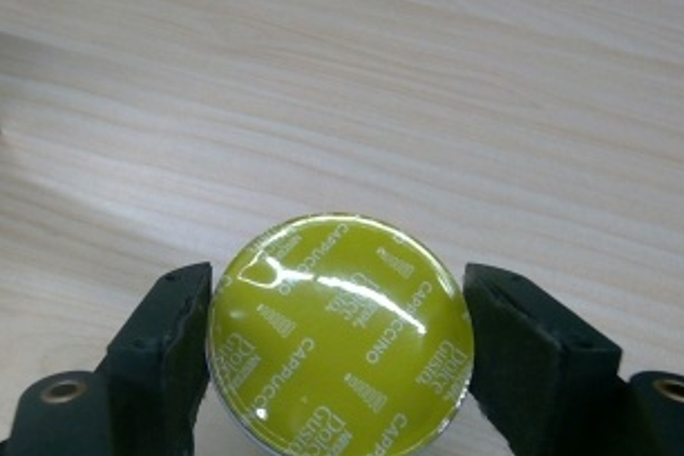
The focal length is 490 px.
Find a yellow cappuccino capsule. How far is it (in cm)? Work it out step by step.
Location: (338, 340)
Edge pixels: (211, 343), (472, 343)
Size in the image = 472 - 211 = 261 px
Real size ≈ 4.6 cm
Distance from the camera = focal length * real size / size in the image = 490 * 4.6 / 261 = 8.6 cm
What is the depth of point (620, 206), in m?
0.184
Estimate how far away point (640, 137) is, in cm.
20.2
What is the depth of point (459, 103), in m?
0.211
